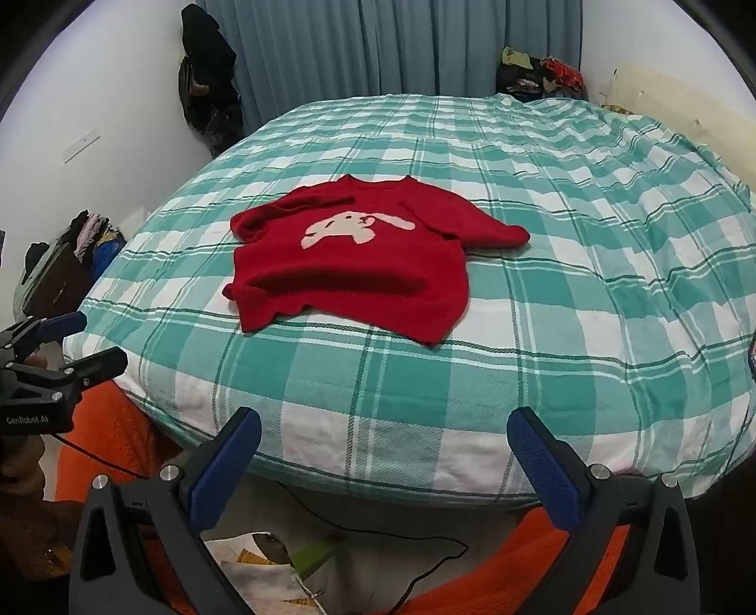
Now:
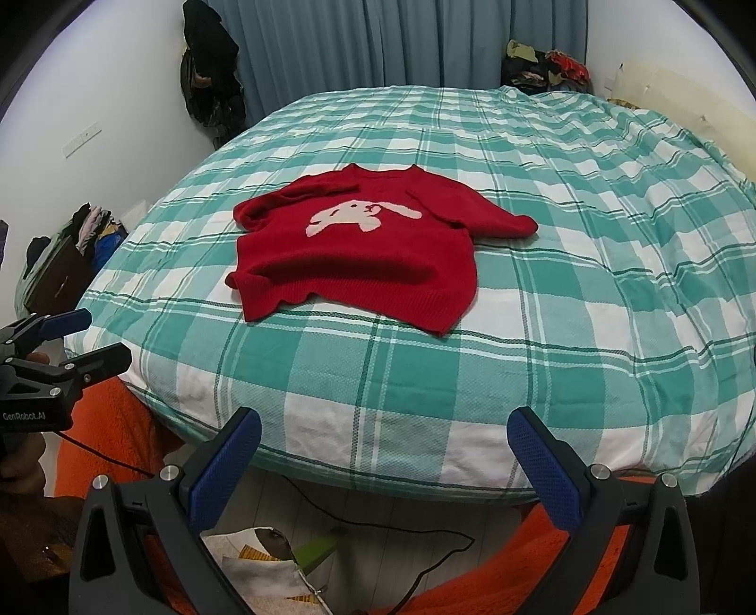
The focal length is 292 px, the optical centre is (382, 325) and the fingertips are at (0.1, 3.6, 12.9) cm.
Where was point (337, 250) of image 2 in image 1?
[332, 262]
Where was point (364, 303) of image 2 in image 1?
[358, 314]
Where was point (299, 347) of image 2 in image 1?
[295, 357]
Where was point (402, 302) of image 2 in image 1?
[395, 313]
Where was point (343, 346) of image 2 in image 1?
[338, 356]
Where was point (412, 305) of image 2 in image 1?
[405, 316]
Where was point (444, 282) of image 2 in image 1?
[436, 293]
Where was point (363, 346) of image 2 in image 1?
[356, 356]
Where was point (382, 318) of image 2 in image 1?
[375, 329]
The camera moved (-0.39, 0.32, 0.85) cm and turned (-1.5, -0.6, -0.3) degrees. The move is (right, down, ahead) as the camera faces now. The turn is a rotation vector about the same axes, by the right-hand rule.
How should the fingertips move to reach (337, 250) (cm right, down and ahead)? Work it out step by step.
Match in image 1: (332, 262)
Lens distortion: small
Without the rotation = (332, 262) rotated by (1.5, 0.6, 0.3) degrees = (335, 254)
Shift in y = 254 - 250 = 4 px, too small to triangulate
Depth by eye ≈ 35.1 cm
Right of the camera ≈ -5.6 cm
Down from the camera ≈ -9.4 cm
Offset = (right, down, depth) - fingertips = (-5.6, -9.4, 35.1) - (0.1, 3.6, 12.9) = (-5.7, -13.0, 22.2) cm
Between the fingers? no
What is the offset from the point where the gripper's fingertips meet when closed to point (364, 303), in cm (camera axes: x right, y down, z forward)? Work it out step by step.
Match in image 1: (358, 314)
Lens distortion: small
Without the rotation = (358, 314) rotated by (1.5, 0.6, 0.3) degrees = (361, 306)
Shift in x = 361 - 364 = -3 px, too small to triangulate
Depth by eye ≈ 33.2 cm
Right of the camera = (x - centre x) × depth / focal length = (364 - 382) × 33.2 / 292 = -2.0 cm
Down from the camera = (y - centre y) × depth / focal length = (303 - 325) × 33.2 / 292 = -2.5 cm
Offset = (right, down, depth) - fingertips = (-2.0, -2.5, 33.2) - (0.1, 3.6, 12.9) = (-2.1, -6.1, 20.3) cm
Between the fingers? no
